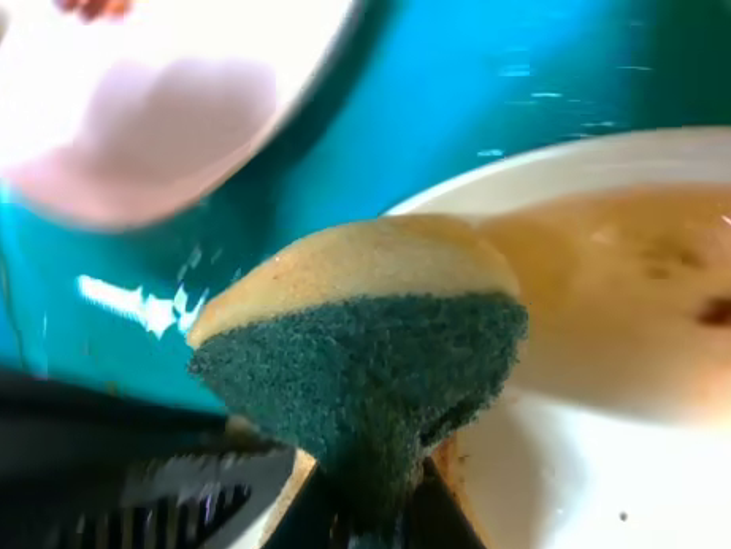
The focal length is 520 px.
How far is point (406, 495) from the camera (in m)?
0.073
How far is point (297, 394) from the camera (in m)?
0.071
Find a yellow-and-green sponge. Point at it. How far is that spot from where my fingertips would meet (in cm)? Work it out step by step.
Where the fingertips would meet: at (371, 472), depth: about 9.5 cm
Yellow-and-green sponge: at (378, 340), depth: about 6.9 cm
Ahead = object depth - fingertip depth = 6.9 - 9.5 = -2.6 cm
Right of the fingertips: about 0.1 cm
Down from the fingertips: about -2.7 cm
Total distance = sqrt(ahead^2 + right^2 + down^2) = sqrt((-2.6)^2 + 0.1^2 + (-2.7)^2) = 3.7 cm
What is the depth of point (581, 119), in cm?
9.6
